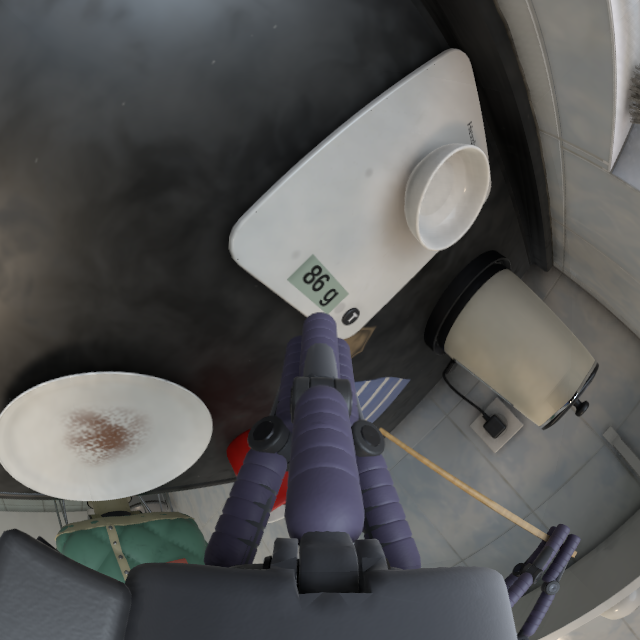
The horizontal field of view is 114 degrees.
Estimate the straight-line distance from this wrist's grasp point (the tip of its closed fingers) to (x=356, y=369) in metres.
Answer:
0.269

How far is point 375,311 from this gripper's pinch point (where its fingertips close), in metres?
0.173

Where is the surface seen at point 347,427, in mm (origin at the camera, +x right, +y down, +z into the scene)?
(6, 24, 68)

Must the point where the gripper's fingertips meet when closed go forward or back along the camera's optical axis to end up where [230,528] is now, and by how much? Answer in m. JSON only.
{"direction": "back", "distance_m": 0.057}

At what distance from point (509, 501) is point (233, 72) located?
758 millimetres

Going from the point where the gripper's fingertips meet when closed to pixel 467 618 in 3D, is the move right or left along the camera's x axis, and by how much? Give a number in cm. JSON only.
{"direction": "right", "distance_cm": 2.0}

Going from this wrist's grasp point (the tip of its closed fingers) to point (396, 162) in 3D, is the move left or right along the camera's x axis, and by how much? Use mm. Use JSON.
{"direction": "right", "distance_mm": 51}

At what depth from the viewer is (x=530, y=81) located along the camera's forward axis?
0.529ft

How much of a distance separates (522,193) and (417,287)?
19.0 centimetres

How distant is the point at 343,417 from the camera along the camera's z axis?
0.071 metres

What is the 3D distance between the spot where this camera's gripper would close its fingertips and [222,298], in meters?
0.108

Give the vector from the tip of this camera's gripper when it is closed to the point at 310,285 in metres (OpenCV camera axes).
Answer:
(-0.006, -0.038, 0.093)

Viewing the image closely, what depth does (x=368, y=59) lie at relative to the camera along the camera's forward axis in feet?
0.485

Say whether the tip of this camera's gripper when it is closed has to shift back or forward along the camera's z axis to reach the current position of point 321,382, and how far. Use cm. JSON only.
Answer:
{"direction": "back", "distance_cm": 4.4}

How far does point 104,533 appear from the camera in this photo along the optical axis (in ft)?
1.349

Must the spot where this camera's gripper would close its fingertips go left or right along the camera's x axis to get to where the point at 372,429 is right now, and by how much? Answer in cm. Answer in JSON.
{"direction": "right", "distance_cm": 1.8}

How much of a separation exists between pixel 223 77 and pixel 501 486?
74.1cm

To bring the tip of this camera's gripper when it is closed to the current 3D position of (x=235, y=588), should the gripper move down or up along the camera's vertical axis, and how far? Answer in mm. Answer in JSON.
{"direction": "down", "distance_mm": 18}

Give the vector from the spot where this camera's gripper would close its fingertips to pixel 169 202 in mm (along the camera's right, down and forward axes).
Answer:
(-79, -76, 19)

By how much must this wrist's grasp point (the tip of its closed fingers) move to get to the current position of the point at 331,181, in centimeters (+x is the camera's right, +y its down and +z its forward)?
(0.7, -9.5, 4.6)
